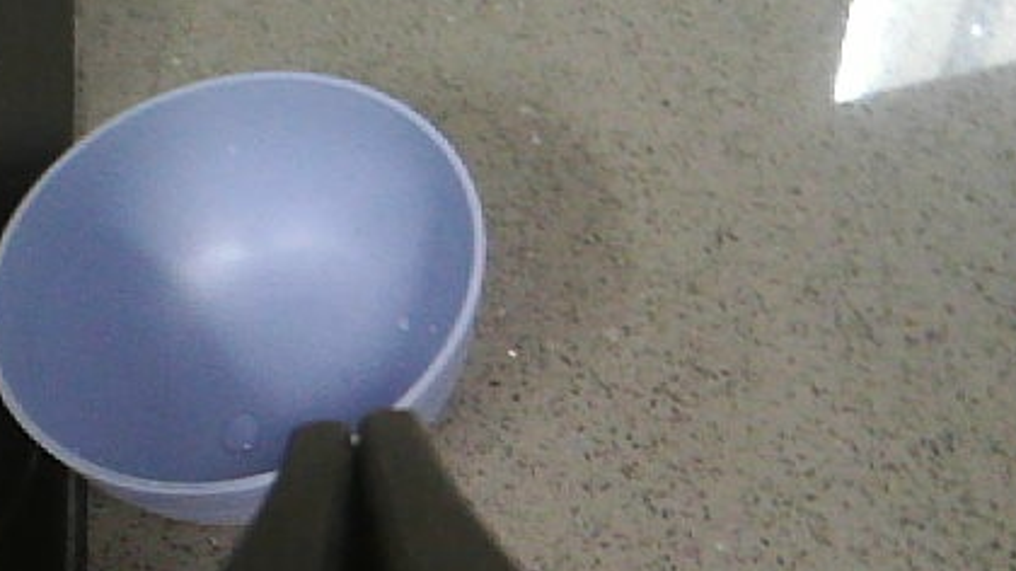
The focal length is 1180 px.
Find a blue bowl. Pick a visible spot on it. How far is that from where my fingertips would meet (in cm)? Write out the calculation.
Where the fingertips would meet: pixel (366, 504), depth ≈ 11.7 cm
Blue bowl: pixel (245, 262), depth ≈ 41.0 cm
Forward = object depth - fingertip depth = 41.0 - 11.7 = 29.3 cm
Right of the fingertips ≈ -4.0 cm
Down from the fingertips ≈ -0.4 cm
Distance = √(forward² + right² + down²) = √(29.3² + (-4.0)² + (-0.4)²) = 29.6 cm
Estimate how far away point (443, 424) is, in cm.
38.3
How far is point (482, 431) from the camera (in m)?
0.380
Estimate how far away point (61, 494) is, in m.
0.383
